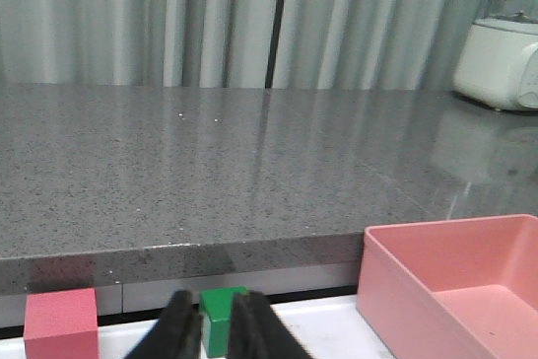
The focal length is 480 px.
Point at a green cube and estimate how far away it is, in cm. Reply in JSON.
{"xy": [215, 306], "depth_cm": 47.4}
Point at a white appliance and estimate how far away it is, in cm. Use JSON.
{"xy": [497, 68], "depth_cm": 103.1}
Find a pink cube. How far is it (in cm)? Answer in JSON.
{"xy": [61, 323], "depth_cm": 41.9}
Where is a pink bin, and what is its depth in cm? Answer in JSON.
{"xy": [449, 286], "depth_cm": 59.4}
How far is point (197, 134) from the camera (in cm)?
77.2
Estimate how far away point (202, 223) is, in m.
0.523
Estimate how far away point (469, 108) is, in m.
1.077
